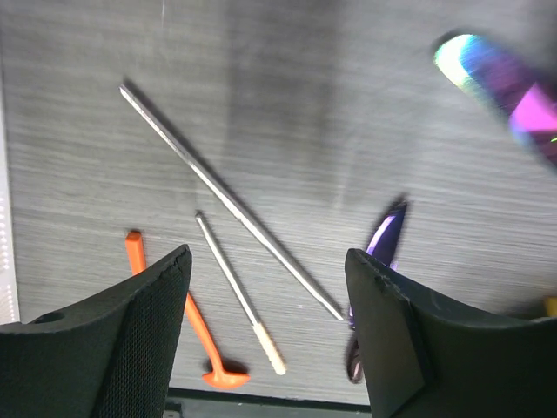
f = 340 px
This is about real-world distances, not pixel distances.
point (391, 185) to point (457, 97) dist: 1.7 inches
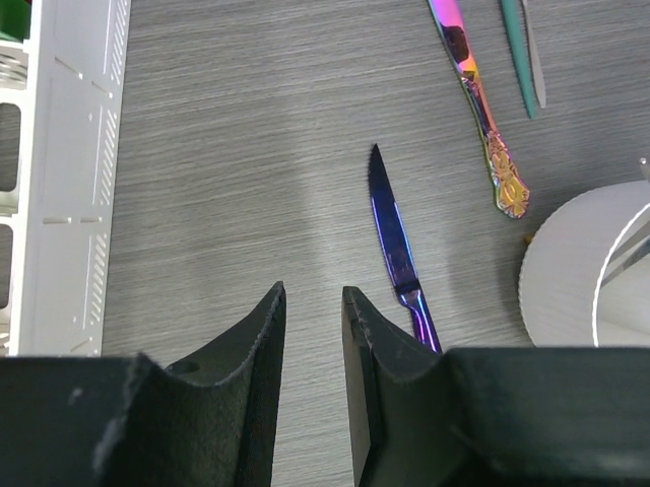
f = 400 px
point (296, 51) to point (79, 291) dist: 8.3 inches
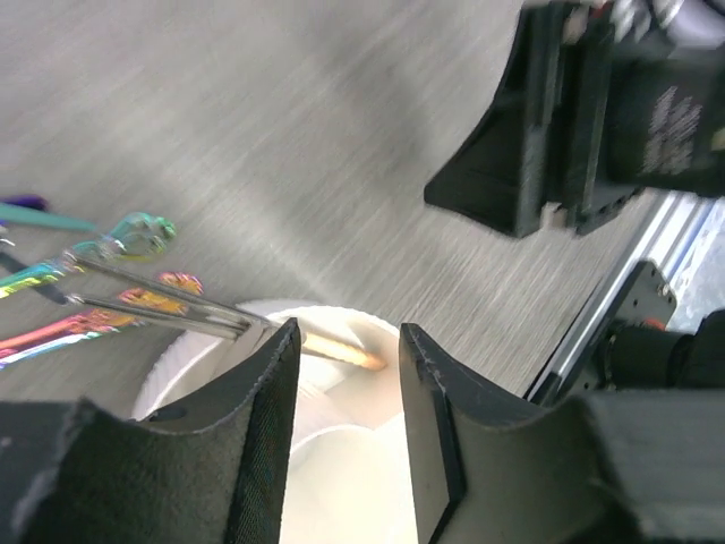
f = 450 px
point (414, 348) to point (426, 325) dist: 8.5 inches
